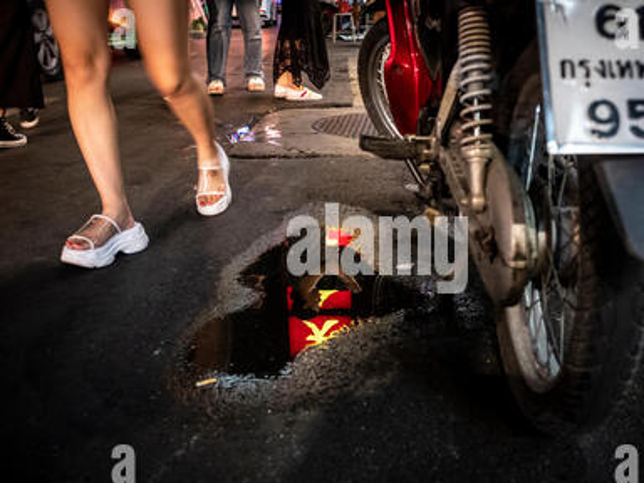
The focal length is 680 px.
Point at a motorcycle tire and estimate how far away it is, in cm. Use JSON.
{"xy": [587, 302], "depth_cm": 91.8}
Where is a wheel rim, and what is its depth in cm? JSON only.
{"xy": [555, 275], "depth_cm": 106.1}
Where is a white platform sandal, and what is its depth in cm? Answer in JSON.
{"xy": [108, 249], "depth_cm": 159.6}
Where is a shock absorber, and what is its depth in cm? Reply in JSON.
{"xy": [475, 98], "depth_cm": 103.8}
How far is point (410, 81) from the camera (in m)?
1.547
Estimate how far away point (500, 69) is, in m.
1.147
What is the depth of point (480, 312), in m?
1.416
